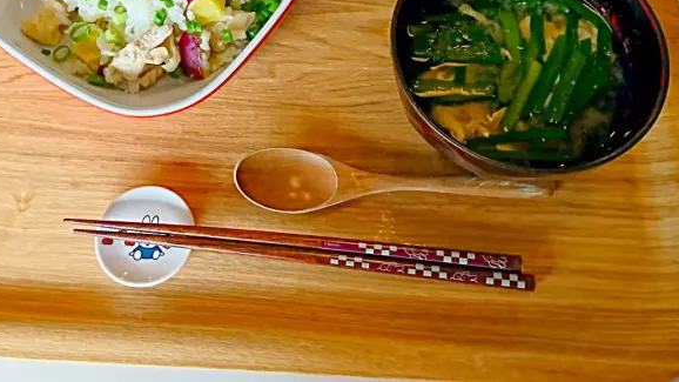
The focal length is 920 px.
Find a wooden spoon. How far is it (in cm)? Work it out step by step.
Location: (349, 181)
Opposite edges: (234, 179), (553, 188)
Span in the image = √((553 − 234)² + (188 − 179)²) = 319 px
Real span ≈ 15.1 cm
Depth = focal length × real span / span in the image = 920 × 15.1 / 319 = 43.5 cm
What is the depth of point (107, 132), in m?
0.45
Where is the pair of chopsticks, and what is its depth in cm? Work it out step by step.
Location: (325, 250)
Opposite edges: (68, 222), (533, 279)
Span in the image = √((533 − 68)² + (279 − 222)²) = 468 px
Real span ≈ 20.9 cm
Depth = focal length × real span / span in the image = 920 × 20.9 / 468 = 41.1 cm
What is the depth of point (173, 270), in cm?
42.0
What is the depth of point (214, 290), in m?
0.42
